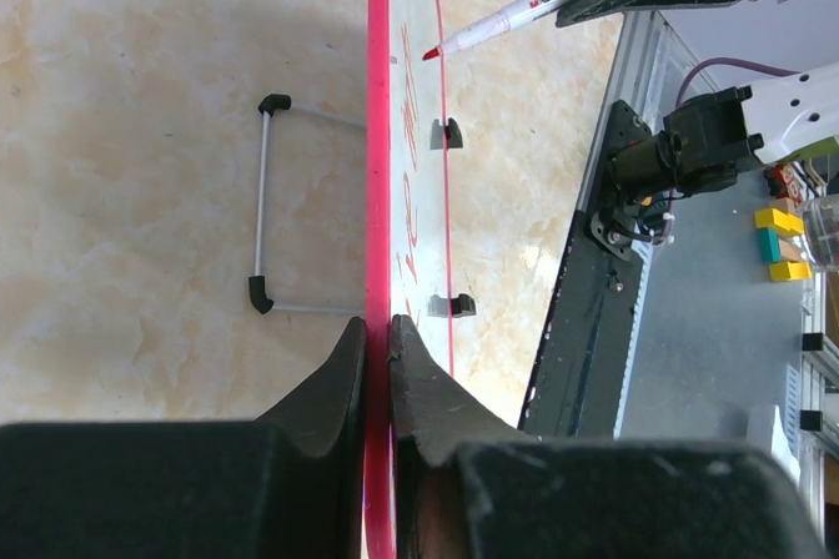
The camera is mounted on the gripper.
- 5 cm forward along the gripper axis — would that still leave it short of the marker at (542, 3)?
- Yep
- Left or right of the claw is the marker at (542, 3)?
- Right, I think.
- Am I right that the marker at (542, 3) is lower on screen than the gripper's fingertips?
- Nope.
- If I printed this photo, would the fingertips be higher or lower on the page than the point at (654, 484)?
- The fingertips are higher in the photo.
